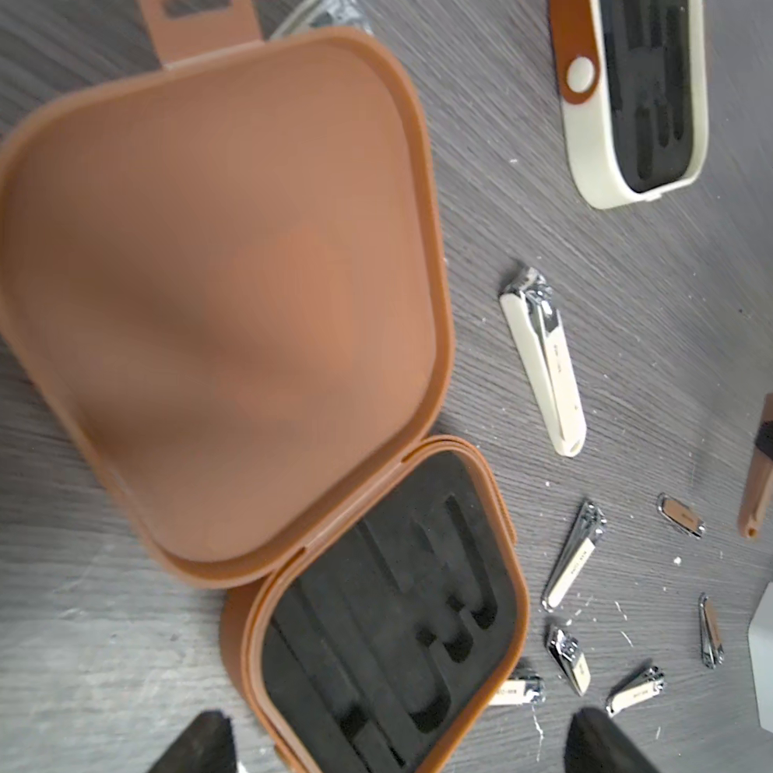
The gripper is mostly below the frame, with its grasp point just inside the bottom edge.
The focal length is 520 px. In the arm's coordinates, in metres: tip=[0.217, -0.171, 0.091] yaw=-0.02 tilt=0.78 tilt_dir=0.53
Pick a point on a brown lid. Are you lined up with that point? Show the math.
Brown lid: pixel (208, 227)
Where the gripper would land if lowered straight down: (245, 633)
Gap right in the picture ≈ -0.012 m
Gap up in the picture ≈ 0.094 m
Picture right, in the arm's axes = (cos(yaw), sin(yaw)) = (cos(-0.02), sin(-0.02)) = (1.000, -0.020)
Picture up, in the arm's axes = (-sin(yaw), cos(yaw)) = (0.020, 1.000)
Move = gap right * picture right + gap up * picture up = -0.012 * (1.000, -0.020) + 0.094 * (0.020, 1.000) = (-0.010, 0.094) m
Target = tip + move = (0.217, -0.171) + (-0.010, 0.094) = (0.207, -0.077) m
Length of the move = sqrt((-0.010)^2 + 0.094^2) = 0.095 m
Lined up (within 0.02 m)? 0.095 >= 0.02, so no
